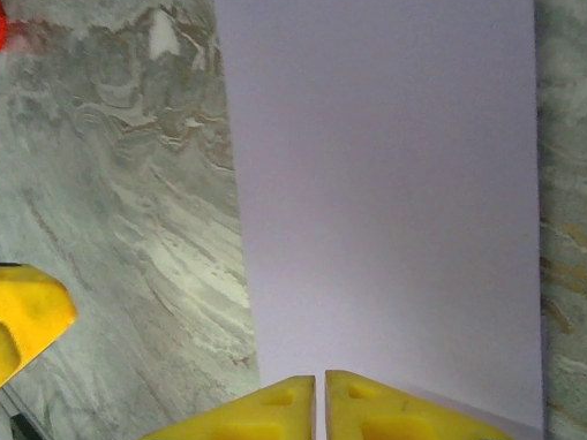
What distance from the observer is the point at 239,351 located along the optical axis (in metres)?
0.171

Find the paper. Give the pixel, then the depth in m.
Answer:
(385, 154), 0.111 m

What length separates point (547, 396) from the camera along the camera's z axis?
91 millimetres

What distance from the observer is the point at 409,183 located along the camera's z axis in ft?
0.353

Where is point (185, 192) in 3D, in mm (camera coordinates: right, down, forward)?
(-43, -11, 181)

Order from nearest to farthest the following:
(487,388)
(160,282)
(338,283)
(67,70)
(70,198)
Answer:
(487,388) → (338,283) → (160,282) → (67,70) → (70,198)

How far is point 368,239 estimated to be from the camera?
0.391ft

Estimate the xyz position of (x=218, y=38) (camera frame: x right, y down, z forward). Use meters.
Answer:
(-0.025, -0.060, 0.151)

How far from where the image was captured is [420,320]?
0.365ft

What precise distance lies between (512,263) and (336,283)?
2.02 inches

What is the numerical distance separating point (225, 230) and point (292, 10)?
0.254 feet

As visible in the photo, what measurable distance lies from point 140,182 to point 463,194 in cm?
15.3

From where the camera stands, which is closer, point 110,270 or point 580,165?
point 580,165

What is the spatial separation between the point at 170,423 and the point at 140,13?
18.9 cm

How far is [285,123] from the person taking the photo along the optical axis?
0.443 feet

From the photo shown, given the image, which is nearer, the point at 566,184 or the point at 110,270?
the point at 566,184

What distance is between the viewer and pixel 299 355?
5.76 inches

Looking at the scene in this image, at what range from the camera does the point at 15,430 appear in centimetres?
46.5
